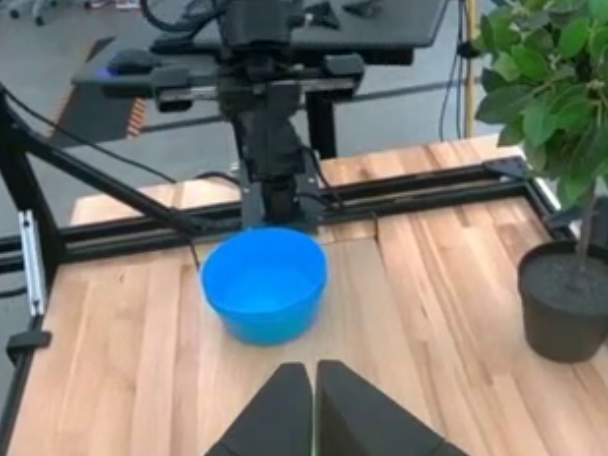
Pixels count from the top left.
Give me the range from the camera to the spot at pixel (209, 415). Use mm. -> Somewhere near 543 mm.
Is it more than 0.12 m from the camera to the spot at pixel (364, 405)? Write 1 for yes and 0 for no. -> 0
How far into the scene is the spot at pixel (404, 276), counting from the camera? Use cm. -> About 87.6 cm.
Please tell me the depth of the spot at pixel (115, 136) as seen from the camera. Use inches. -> The spot at pixel (115, 136) sits about 118.2 in away.
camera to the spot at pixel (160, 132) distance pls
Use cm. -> That's 297.7 cm.
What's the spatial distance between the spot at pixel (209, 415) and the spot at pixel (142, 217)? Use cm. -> Estimated: 52.8 cm.
